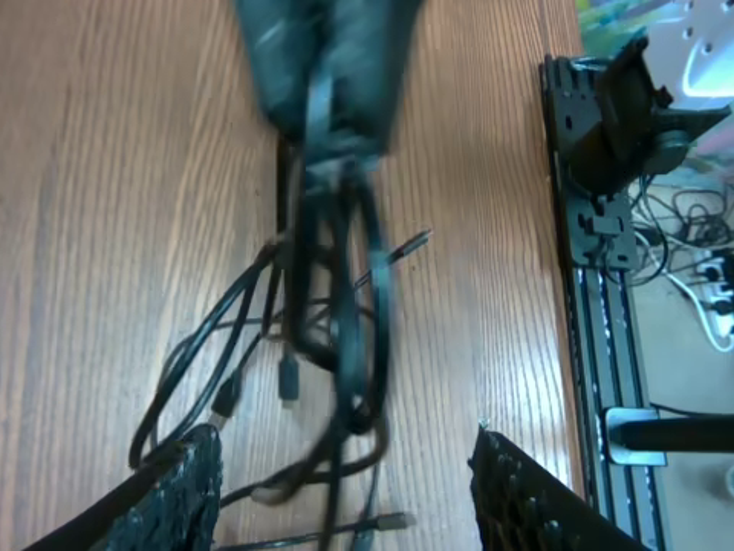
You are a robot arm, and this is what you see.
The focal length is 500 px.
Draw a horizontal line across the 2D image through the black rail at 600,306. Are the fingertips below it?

Yes.

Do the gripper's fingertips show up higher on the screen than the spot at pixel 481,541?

Yes.

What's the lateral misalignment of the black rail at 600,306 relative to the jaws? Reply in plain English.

The lateral move that lines the hand up with the black rail at 600,306 is 0.223 metres to the right.

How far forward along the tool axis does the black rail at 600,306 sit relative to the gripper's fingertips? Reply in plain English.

Along the gripper's pointing direction, the black rail at 600,306 lies ahead of the fingertips by 0.325 metres.

